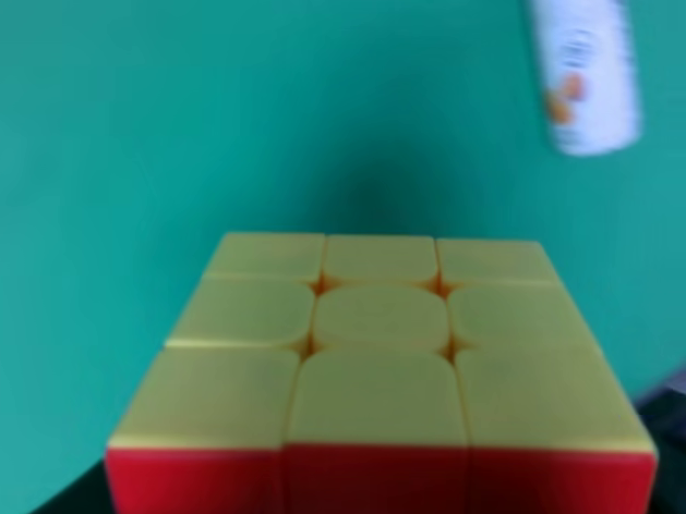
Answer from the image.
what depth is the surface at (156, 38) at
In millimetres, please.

311

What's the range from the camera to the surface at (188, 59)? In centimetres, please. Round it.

32

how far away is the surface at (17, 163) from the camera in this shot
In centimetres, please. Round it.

29

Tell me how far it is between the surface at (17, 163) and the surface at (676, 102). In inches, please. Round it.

16

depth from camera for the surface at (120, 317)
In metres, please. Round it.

0.32

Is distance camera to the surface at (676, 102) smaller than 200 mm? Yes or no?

No

